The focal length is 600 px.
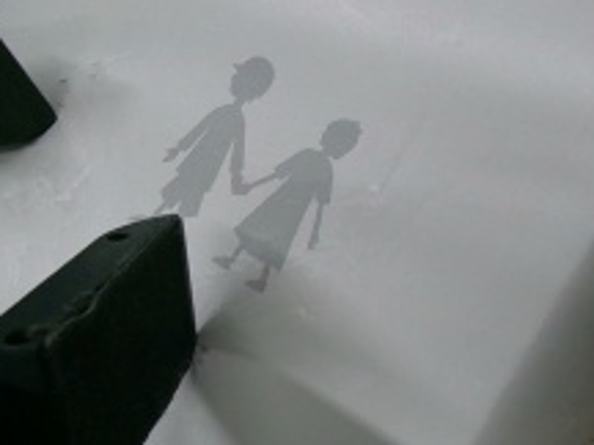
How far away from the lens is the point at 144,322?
8.1 centimetres

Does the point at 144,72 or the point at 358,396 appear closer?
the point at 358,396

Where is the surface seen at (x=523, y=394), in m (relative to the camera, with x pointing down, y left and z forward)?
(0.022, -0.029, 0.072)

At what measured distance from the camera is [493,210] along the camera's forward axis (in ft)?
0.257

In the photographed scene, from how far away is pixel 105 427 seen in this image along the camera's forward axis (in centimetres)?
7.3

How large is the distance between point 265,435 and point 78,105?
84 millimetres

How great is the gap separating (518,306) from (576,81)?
0.032m

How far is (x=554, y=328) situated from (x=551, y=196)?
17mm

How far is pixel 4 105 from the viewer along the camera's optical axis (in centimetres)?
12.9

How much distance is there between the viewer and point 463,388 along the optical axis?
74 millimetres

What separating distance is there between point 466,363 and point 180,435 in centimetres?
4.6

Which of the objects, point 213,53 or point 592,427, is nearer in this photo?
point 592,427

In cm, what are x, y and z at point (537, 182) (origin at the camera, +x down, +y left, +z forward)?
(-0.5, -3.2, 7.7)

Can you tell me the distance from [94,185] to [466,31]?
0.072 meters

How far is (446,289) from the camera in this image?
0.079 m

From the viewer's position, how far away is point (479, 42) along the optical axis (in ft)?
0.311

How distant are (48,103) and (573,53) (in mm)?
105

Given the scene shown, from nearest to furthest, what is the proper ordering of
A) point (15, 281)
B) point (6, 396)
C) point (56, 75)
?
point (6, 396) → point (15, 281) → point (56, 75)

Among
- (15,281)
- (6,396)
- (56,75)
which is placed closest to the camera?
(6,396)

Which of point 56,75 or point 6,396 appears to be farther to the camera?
point 56,75

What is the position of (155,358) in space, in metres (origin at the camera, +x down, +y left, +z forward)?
(0.018, 0.018, 0.084)

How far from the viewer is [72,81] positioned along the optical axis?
0.138 m

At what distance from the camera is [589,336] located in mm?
74
